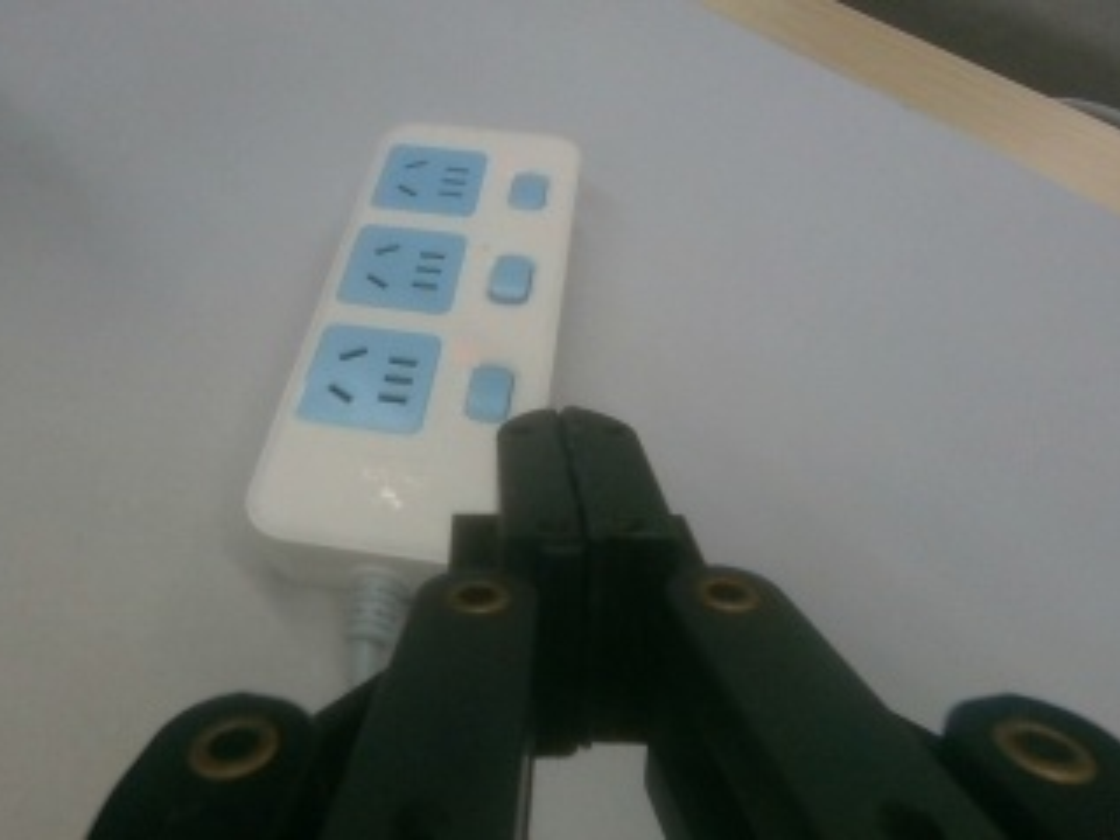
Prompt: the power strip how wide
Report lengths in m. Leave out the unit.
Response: 0.071

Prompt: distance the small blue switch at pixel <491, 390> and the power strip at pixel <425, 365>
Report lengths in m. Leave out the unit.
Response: 0.020

